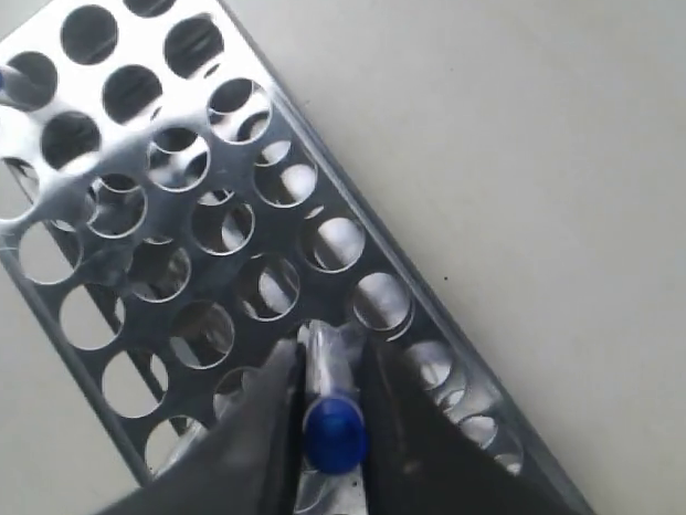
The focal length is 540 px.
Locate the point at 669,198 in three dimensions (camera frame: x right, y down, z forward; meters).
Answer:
(0.145, -0.026, 0.245)

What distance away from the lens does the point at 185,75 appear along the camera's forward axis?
18.5cm

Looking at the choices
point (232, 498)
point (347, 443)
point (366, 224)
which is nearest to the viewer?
point (232, 498)

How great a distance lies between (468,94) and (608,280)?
105 millimetres

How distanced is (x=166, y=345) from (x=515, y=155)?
17.3cm

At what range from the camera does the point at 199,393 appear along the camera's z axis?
17.8 centimetres

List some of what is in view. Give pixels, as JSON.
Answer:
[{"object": "rack", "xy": [119, 313]}]

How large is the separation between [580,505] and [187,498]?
14.3 centimetres

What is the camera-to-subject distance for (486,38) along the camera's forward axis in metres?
0.26

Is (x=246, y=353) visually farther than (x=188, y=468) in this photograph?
Yes

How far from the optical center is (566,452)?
244mm

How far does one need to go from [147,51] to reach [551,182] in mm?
179

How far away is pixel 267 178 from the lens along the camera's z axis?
7.01 inches

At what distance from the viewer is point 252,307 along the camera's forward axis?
18.0 cm

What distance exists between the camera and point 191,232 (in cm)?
18.0

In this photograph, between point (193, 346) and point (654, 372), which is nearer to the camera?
point (193, 346)

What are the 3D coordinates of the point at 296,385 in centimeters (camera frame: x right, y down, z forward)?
(-0.8, 2.2, 9.6)

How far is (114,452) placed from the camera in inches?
10.33
